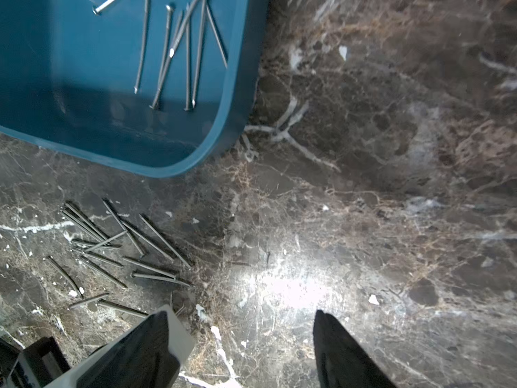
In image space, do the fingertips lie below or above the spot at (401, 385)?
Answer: above
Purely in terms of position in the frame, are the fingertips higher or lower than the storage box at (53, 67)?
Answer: lower
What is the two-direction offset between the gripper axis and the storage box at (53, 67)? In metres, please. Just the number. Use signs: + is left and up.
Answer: [0.193, 0.087]
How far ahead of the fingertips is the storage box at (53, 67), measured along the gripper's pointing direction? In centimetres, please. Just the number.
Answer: 20.3
